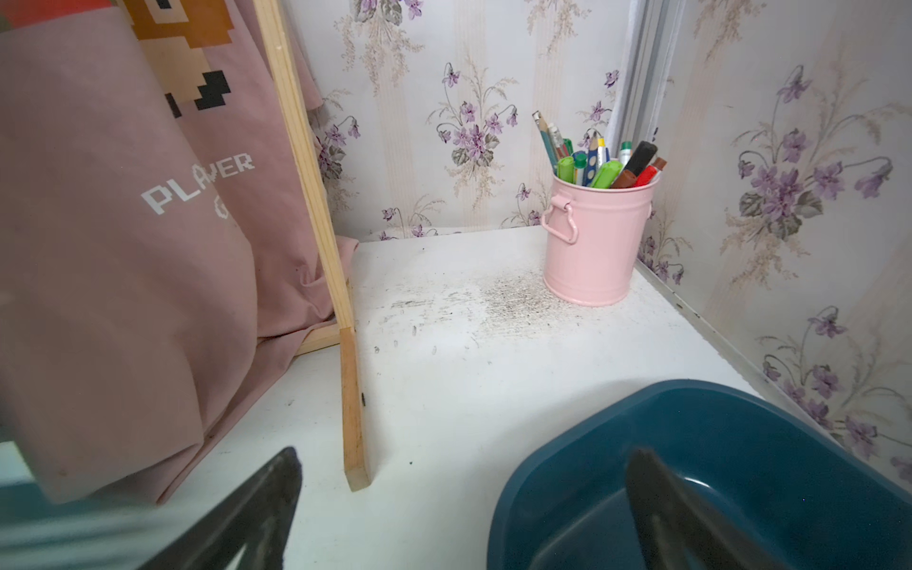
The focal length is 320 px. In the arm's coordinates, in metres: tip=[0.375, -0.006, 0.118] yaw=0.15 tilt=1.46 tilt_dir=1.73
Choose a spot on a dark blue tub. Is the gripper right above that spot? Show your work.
Dark blue tub: at (815, 505)
Going straight down, the gripper lands: below the picture
Error right in the picture ≈ 0.161 m
Error up in the picture ≈ 0.022 m
Picture right, in the arm's axes = (cos(yaw), sin(yaw)) = (cos(0.15), sin(0.15)) = (0.989, 0.149)
Picture up, in the arm's axes = (-sin(yaw), cos(yaw)) = (-0.149, 0.989)
Move = error right × picture right + error up × picture up = 0.161 × (0.989, 0.149) + 0.022 × (-0.149, 0.989) = (0.156, 0.046) m
New position = tip + move = (0.375, -0.006) + (0.156, 0.046) = (0.531, 0.040) m
Length of the move = √(0.156² + 0.046²) = 0.163 m
Lined up (within 0.02 m)? 0.163 ≥ 0.02, so no
